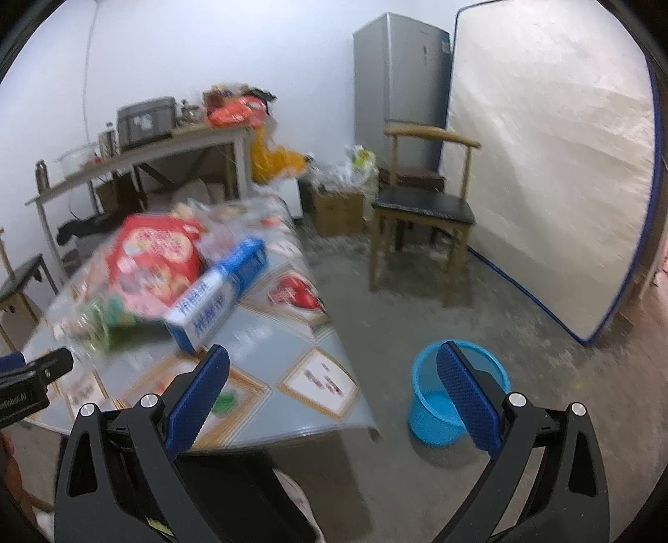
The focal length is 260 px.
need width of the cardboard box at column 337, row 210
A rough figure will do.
approximately 1 foot

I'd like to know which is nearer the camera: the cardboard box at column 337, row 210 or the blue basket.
the blue basket

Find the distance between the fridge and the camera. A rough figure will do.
approximately 4 feet

